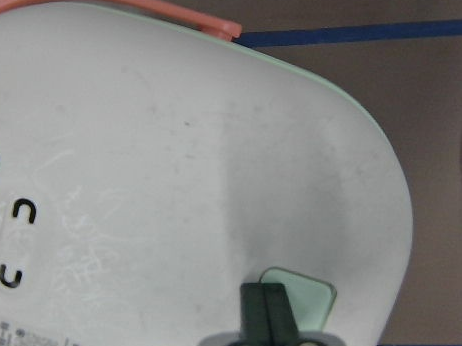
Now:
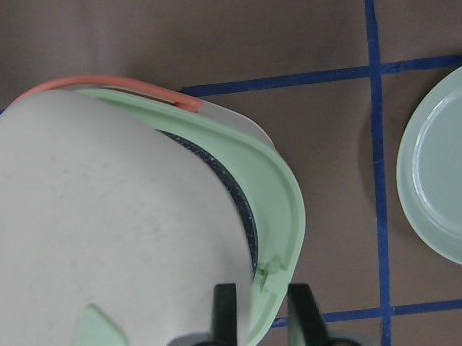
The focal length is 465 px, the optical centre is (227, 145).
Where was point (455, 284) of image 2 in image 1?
out of view
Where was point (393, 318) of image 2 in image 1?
out of view
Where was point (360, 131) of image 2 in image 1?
out of view
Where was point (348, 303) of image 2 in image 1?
[426, 335]
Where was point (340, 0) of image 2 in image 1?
out of view
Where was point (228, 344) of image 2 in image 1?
on the gripper
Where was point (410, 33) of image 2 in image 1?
out of view
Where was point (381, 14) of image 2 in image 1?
out of view
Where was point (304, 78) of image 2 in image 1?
[396, 30]
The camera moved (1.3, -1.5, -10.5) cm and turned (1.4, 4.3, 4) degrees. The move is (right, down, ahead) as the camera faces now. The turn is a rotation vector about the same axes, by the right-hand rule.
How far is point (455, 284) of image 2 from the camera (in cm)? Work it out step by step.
Same point in image 1: out of view, so can't triangulate
Depth by eye: about 45.9 cm
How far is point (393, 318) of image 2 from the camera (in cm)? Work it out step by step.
Same point in image 1: out of view, so can't triangulate
Depth by eye: about 46.6 cm
